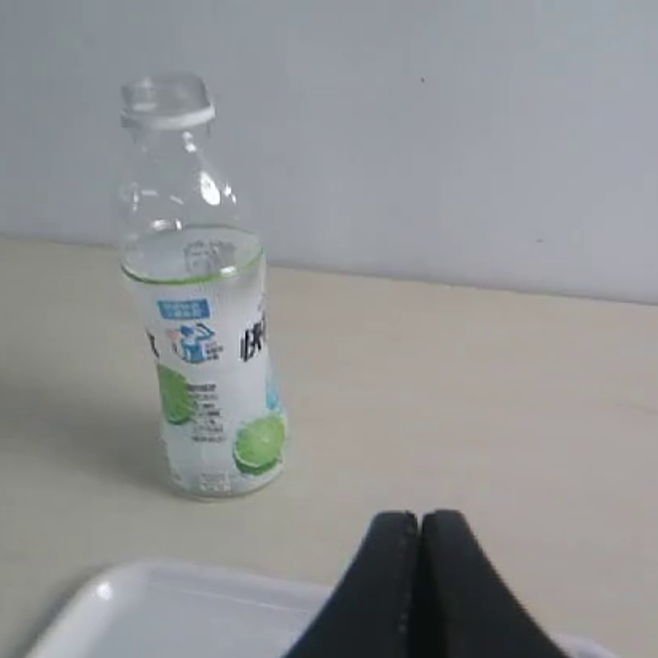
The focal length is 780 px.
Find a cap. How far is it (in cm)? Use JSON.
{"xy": [161, 102], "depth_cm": 32.6}
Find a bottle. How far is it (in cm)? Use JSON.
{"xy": [193, 263], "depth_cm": 35.0}
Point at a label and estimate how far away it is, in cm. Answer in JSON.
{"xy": [225, 421], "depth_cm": 38.6}
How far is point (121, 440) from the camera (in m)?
0.460
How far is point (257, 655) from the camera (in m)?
0.337
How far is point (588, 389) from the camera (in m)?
0.482
